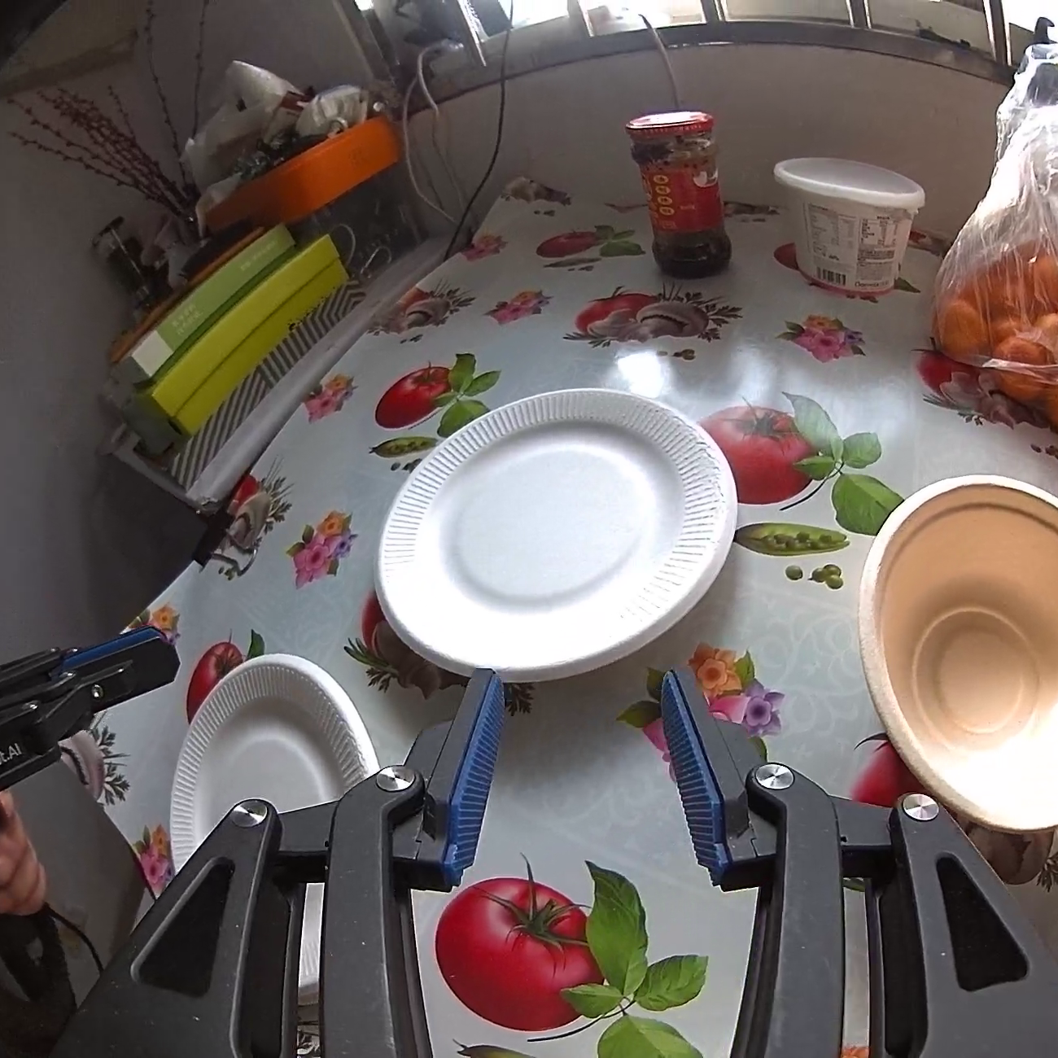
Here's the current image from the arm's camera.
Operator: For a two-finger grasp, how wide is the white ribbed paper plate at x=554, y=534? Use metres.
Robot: approx. 0.174 m
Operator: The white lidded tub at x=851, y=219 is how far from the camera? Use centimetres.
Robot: approx. 24.9 cm
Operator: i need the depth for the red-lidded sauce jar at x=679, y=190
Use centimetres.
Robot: approx. 29.2 cm
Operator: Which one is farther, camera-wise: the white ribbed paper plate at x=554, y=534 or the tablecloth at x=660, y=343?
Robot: the tablecloth
